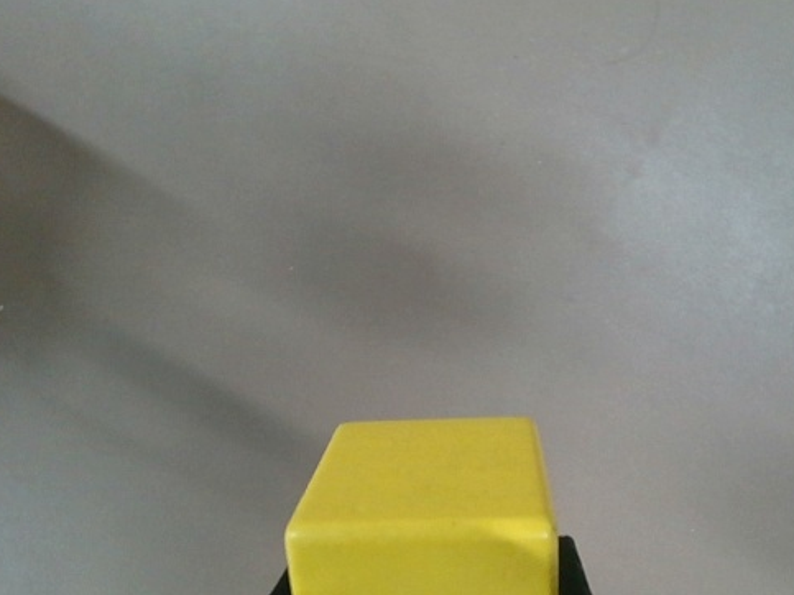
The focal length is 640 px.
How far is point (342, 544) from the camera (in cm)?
11.8
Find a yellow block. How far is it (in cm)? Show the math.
Position in the image: (423, 533)
Endpoints: (290, 571), (556, 571)
Size in the image = 556 − 290 = 266 px
Physical size ≈ 5.0 cm
Depth = focal length × physical size ÷ size in the image = 640 × 5.0 ÷ 266 = 12.0 cm
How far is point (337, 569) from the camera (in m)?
0.119
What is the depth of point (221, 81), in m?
0.369
